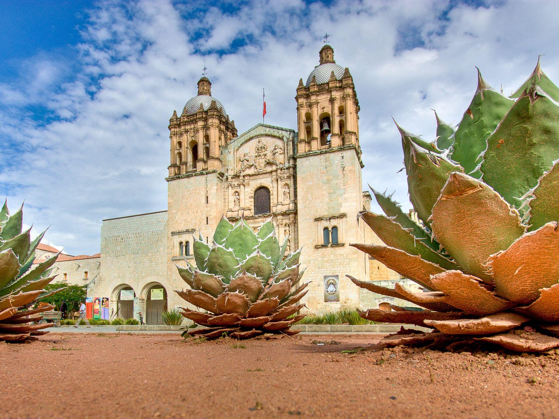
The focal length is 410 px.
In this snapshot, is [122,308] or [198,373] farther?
[122,308]

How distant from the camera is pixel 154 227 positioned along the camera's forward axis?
23458 mm

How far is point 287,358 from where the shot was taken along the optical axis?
2232 millimetres

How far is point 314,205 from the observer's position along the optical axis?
19859mm

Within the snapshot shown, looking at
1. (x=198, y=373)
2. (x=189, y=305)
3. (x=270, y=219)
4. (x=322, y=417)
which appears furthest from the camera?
(x=189, y=305)

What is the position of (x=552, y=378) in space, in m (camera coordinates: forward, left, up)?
(1.38, -0.91, -0.57)

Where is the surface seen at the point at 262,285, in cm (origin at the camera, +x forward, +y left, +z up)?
(358, 15, -67)

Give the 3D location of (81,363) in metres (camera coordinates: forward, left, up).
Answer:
(2.30, 1.14, -0.88)

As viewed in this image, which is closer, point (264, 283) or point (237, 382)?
point (237, 382)

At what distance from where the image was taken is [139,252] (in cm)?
2354

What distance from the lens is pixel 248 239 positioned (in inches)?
162

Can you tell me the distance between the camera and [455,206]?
155 centimetres

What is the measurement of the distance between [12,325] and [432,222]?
3.55m

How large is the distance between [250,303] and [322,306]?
15820 mm

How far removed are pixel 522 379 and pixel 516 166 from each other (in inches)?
33.2

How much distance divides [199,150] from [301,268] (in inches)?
342

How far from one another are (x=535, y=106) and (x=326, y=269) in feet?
58.2

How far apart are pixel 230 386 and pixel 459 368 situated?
0.87m

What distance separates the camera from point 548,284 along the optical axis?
1.53m

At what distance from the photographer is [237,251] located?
13.3 feet

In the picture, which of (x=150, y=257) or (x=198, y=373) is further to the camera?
(x=150, y=257)

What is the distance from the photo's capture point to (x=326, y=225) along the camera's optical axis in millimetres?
19481

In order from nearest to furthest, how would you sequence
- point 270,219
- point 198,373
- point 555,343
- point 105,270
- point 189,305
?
point 555,343 → point 198,373 → point 270,219 → point 189,305 → point 105,270
